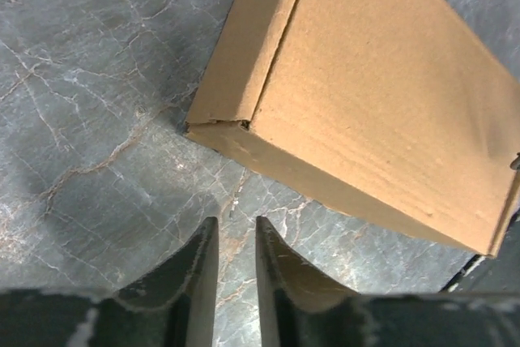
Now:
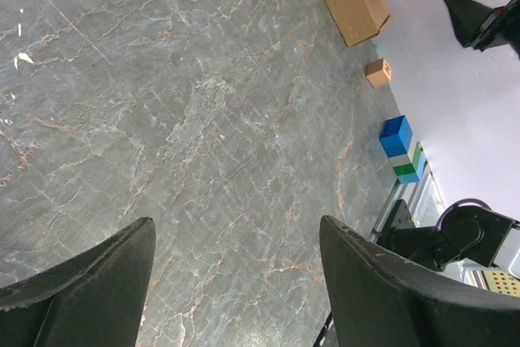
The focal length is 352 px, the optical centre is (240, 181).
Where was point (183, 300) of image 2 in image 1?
[290, 194]
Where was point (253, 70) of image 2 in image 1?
out of view
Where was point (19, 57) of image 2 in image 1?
out of view
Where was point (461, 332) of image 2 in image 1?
on the gripper
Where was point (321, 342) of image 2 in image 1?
[451, 288]
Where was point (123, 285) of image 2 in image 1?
on the gripper
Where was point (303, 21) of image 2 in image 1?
out of view
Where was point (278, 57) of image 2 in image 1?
out of view
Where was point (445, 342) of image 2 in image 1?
on the gripper
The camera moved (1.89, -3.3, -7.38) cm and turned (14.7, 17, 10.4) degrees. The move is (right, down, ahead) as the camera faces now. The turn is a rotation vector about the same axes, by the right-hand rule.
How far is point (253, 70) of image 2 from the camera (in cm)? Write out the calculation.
Same point in image 1: out of view, so can't triangulate
Estimated depth ≈ 36.4 cm
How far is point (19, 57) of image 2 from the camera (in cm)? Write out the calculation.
Same point in image 1: out of view, so can't triangulate
Estimated depth ≈ 20.5 cm
